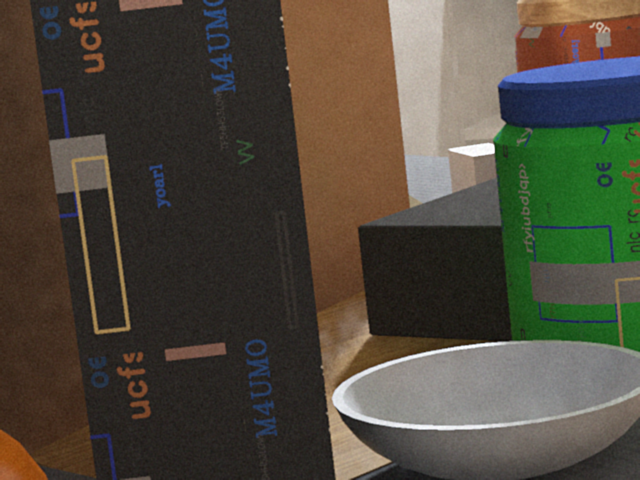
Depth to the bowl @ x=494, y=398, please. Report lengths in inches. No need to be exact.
22
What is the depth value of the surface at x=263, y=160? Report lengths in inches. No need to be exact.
17
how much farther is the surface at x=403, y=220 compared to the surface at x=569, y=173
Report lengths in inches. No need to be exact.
5
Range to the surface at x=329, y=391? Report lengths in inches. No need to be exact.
24
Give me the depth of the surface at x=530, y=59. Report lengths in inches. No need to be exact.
37
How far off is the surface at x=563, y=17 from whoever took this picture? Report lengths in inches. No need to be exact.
36
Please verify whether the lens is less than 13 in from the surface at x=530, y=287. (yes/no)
no
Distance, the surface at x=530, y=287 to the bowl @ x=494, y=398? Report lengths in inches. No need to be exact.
2
